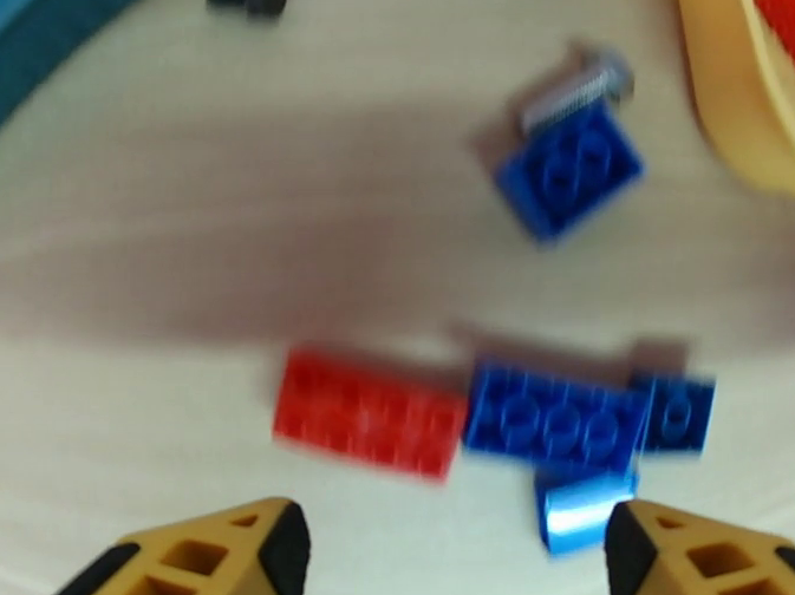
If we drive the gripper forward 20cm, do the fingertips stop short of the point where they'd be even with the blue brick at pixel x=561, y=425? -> No.
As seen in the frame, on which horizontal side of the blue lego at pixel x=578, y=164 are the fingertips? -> Left.
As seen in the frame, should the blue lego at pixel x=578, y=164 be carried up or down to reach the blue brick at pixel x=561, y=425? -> Down.
